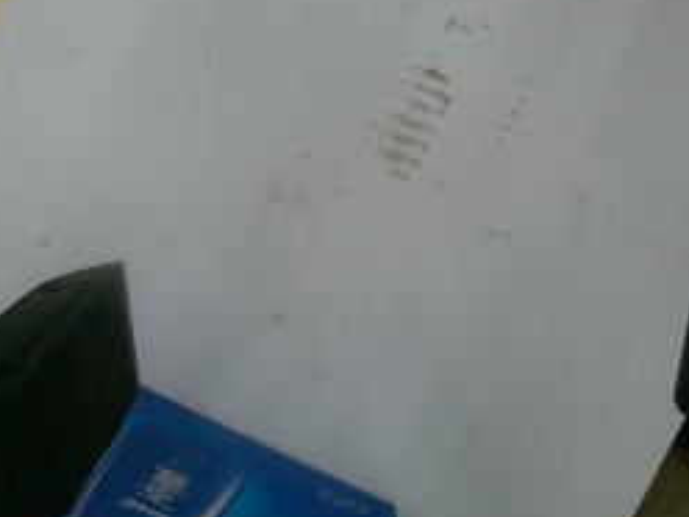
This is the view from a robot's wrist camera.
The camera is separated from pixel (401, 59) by 367 mm.
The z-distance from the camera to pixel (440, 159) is 370 mm.
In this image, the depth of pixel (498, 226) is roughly 371 mm.
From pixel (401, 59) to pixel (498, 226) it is 118 mm.
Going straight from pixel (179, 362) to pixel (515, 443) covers 215 mm.
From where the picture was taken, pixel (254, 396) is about 376 mm away.
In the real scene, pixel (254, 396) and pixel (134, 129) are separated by 181 mm, point to point.
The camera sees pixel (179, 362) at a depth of 376 mm.
